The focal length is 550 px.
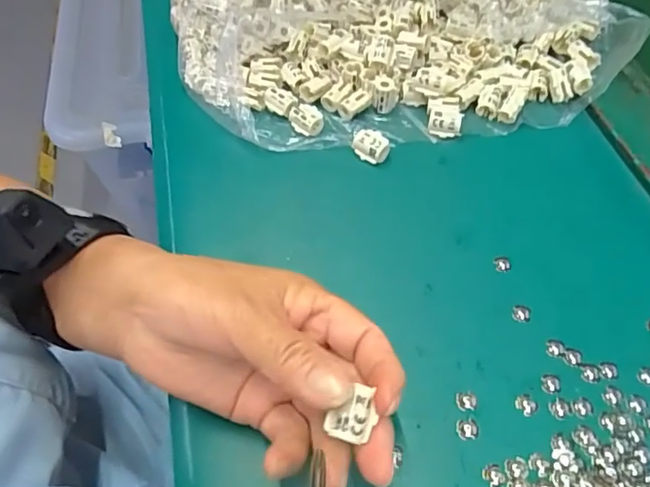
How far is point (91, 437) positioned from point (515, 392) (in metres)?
0.274

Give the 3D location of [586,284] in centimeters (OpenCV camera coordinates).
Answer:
(14.9, 2.3, 30.6)

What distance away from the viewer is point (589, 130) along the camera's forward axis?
1.209 ft

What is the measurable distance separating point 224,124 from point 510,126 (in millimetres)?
199

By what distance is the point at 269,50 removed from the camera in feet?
1.356

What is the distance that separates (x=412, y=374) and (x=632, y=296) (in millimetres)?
134

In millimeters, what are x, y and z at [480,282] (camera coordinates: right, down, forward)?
(89, 22, 310)

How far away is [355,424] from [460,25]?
0.324m

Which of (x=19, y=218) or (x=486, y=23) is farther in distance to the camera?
(x=486, y=23)

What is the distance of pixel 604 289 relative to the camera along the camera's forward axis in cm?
30.3

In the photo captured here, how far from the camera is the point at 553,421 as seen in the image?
26.3 centimetres

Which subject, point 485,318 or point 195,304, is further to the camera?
point 485,318

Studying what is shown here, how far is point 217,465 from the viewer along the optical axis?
0.264 metres

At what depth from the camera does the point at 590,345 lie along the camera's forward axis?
0.284m

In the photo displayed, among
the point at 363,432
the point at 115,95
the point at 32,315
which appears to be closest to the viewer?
the point at 363,432

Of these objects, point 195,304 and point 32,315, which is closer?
point 195,304

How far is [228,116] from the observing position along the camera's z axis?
0.379 meters

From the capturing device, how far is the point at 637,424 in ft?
0.855

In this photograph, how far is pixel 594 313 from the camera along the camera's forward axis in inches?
11.65

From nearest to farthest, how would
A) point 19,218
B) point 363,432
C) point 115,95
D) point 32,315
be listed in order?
1. point 363,432
2. point 19,218
3. point 32,315
4. point 115,95

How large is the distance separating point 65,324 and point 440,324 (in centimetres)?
19.1

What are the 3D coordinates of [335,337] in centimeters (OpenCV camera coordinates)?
(0.5, 4.2, 24.2)
